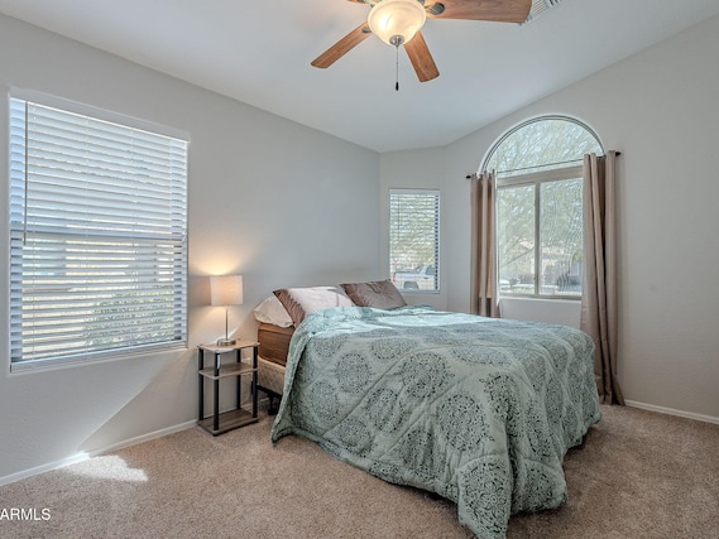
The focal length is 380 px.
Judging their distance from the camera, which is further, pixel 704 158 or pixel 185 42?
pixel 704 158

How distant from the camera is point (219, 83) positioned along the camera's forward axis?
2.89 meters

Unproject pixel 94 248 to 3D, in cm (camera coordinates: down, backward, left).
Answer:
(-14, -243, 168)

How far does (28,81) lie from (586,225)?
13.6 feet

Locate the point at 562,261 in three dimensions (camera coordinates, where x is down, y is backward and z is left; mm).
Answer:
(-74, -3668, -1977)

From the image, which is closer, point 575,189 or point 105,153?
point 105,153

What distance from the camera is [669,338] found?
3.03 metres

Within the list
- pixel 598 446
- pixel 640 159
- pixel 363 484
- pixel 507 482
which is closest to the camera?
pixel 507 482

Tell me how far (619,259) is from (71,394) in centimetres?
418

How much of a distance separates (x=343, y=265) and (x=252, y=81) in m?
1.95

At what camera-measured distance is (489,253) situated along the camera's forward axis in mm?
3954

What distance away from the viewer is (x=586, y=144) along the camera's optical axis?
350cm

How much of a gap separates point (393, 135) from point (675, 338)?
3.12m

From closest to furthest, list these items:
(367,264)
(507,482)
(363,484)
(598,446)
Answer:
(507,482) < (363,484) < (598,446) < (367,264)

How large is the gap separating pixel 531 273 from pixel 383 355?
237 centimetres

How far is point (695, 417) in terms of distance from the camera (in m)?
2.89

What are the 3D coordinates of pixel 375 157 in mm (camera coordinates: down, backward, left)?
(-1340, -4525, -198)

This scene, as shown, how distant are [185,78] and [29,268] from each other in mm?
1639

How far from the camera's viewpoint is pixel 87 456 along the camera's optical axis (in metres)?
2.35

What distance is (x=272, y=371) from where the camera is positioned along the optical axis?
3.01 m

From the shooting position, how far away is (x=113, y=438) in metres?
2.46

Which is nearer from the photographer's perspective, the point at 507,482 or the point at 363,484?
the point at 507,482

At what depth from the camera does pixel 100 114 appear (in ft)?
7.99
